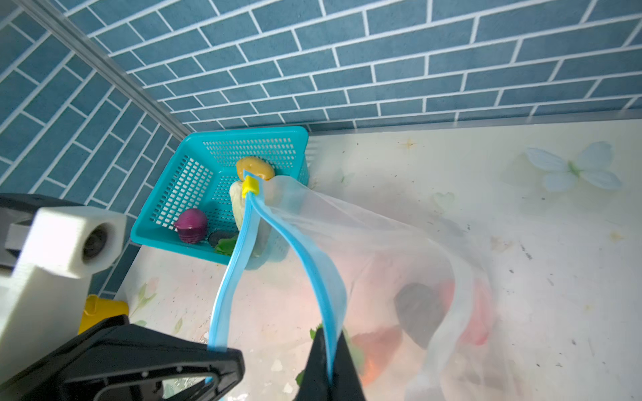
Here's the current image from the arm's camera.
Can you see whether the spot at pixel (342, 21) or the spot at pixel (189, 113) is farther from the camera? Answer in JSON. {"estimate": "spot at pixel (189, 113)"}
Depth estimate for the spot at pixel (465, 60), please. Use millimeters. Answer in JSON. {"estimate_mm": 372}
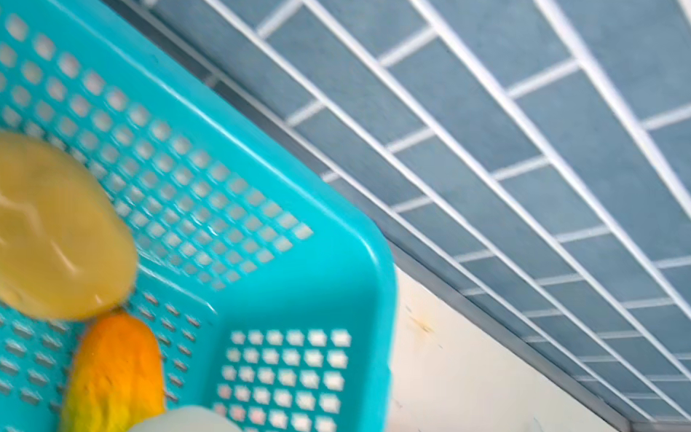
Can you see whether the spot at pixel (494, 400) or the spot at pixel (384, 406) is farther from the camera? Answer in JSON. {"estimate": "spot at pixel (494, 400)"}
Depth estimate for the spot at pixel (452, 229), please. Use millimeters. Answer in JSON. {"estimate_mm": 465}
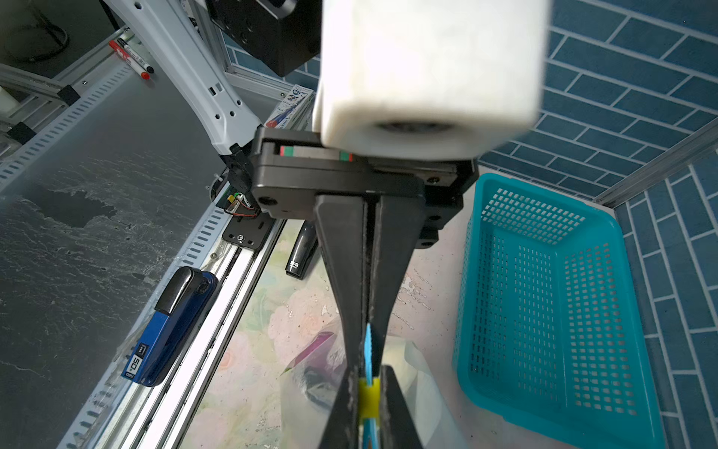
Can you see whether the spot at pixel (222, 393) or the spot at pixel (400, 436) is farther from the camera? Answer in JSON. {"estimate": "spot at pixel (222, 393)"}
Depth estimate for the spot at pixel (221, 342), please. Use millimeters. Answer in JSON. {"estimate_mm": 389}
